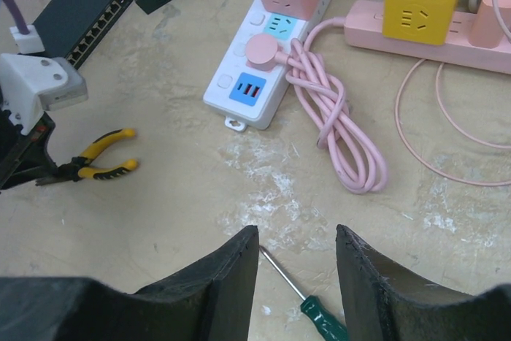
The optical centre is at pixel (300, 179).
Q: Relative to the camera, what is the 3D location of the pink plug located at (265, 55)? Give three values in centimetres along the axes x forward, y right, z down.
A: (33.2, -3.7, -13.1)
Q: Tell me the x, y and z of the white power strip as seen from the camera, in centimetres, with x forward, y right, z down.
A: (34.7, -6.0, -9.6)
